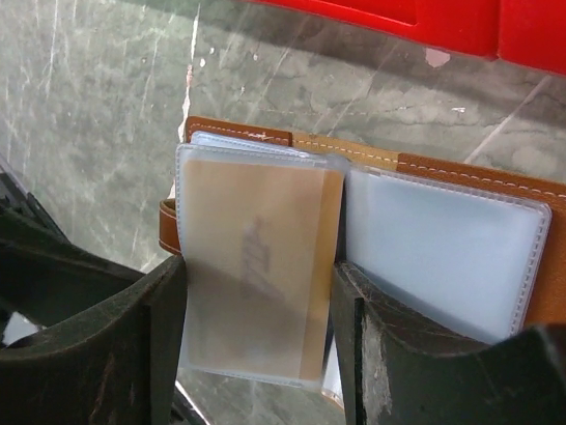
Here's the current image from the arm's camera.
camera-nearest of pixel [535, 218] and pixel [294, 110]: Pixel [535, 218]
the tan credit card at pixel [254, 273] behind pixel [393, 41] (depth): 2 centimeters
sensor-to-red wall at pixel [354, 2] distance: 9 centimeters
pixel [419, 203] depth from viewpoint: 12 centimeters
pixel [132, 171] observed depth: 26 centimeters
